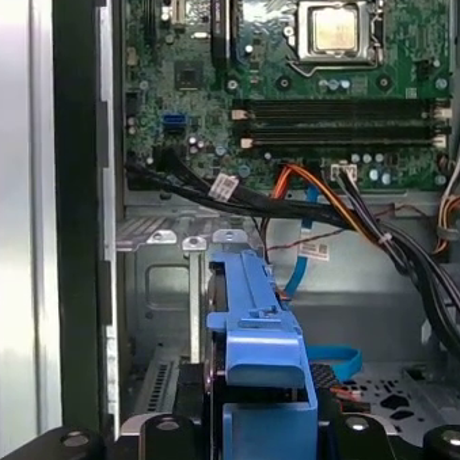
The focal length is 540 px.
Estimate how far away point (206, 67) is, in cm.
41.0
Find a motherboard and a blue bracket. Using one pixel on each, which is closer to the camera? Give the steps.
Motherboard: pixel (285, 15), depth ≈ 40.7 cm
Blue bracket: pixel (267, 438), depth ≈ 12.3 cm
Compare the depths: 12.3 < 40.7
Answer: blue bracket
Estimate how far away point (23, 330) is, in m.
0.44
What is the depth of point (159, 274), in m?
0.43
